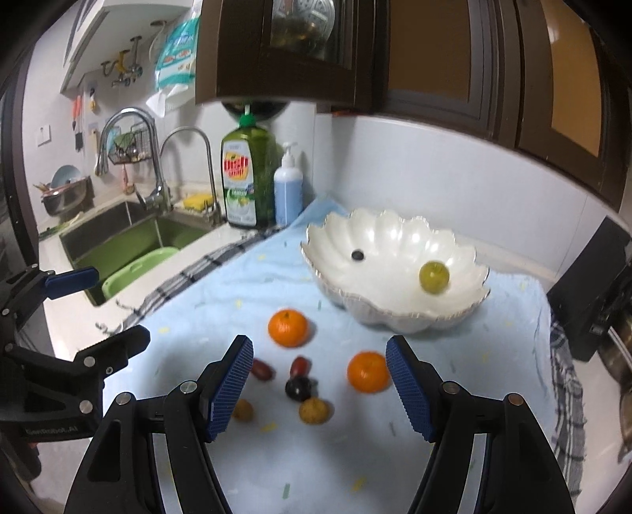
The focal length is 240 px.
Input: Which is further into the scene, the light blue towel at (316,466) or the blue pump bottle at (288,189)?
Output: The blue pump bottle
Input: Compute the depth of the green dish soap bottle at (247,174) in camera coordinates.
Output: 43.4 centimeters
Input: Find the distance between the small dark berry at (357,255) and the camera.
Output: 40.9 centimeters
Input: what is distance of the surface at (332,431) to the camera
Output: 18.9 centimeters
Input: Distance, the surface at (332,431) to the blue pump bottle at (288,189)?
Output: 41.9 centimeters
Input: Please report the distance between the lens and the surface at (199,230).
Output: 56.7 centimeters
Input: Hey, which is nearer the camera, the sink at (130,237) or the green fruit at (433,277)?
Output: The green fruit
